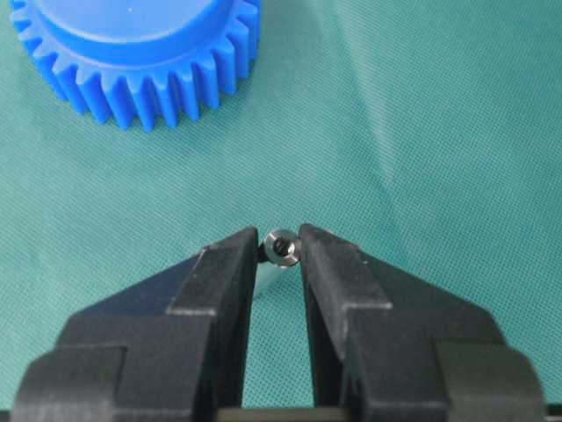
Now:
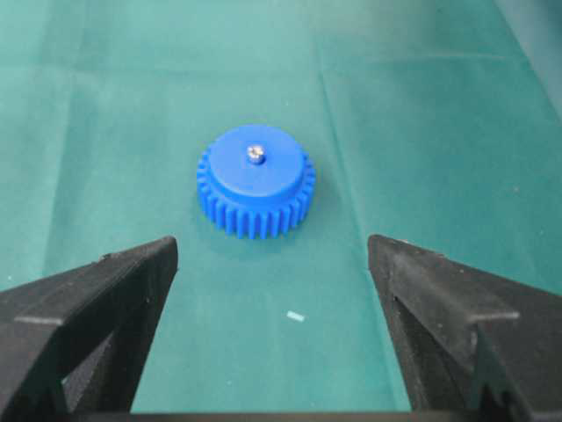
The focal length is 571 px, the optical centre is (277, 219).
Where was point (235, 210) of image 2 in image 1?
[97, 78]
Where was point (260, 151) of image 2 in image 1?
out of view
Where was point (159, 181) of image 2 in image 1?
out of view
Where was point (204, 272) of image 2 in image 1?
[57, 212]
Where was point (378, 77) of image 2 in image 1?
out of view
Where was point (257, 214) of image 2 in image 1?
[146, 82]
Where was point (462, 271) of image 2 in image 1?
on the gripper
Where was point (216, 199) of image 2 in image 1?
[54, 55]
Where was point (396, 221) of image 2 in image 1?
[428, 61]
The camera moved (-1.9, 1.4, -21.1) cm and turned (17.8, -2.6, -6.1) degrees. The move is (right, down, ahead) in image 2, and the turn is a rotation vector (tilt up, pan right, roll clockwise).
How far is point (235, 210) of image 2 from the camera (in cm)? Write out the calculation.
Same point in image 1: (97, 78)
Lens distortion: small
Without the rotation = (97, 78) rotated by (-17.8, 2.6, 6.1) degrees = (136, 242)
Shift in x = 136 - 235 = -99 px
Pixels from centre = 136 - 277 = -141 px
Depth = (focal length * move right - pixels from centre * move ahead) / shift = (571 * (-1.9) - (-141) * (-21.1)) / (-99) = (-1084.9 - 2975.1) / (-99) = -4060 / (-99) = 41.0 cm
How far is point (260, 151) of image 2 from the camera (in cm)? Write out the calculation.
Same point in image 1: out of view, so can't triangulate
Depth by eye ≈ 41.8 cm
